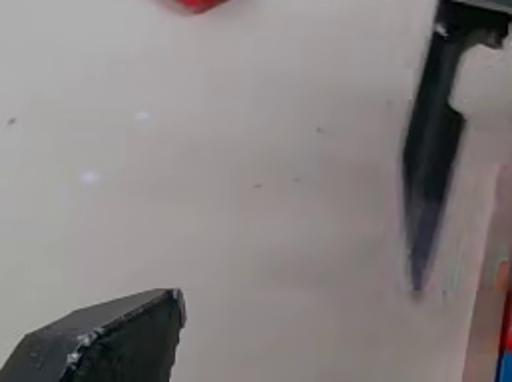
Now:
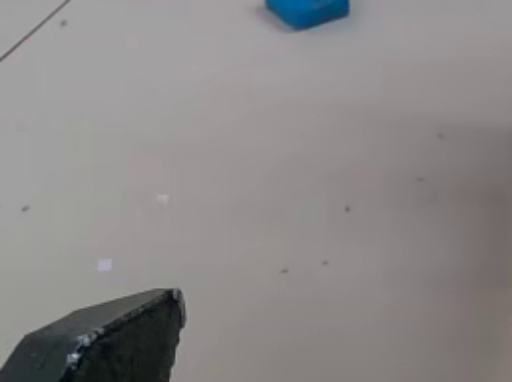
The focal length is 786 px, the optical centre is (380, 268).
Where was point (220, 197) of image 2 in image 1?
[198, 116]
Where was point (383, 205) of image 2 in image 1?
[353, 127]
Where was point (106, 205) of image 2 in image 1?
[89, 121]
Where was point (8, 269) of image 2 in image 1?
out of view
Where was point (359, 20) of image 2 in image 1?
out of view
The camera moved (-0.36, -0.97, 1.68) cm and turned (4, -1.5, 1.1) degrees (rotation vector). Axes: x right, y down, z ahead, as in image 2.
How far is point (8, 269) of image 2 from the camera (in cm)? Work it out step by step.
Same point in image 1: out of view, so can't triangulate
Estimated depth ≈ 23.2 cm
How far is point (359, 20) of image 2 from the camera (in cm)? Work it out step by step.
Same point in image 1: out of view, so can't triangulate
Estimated depth ≈ 35.5 cm
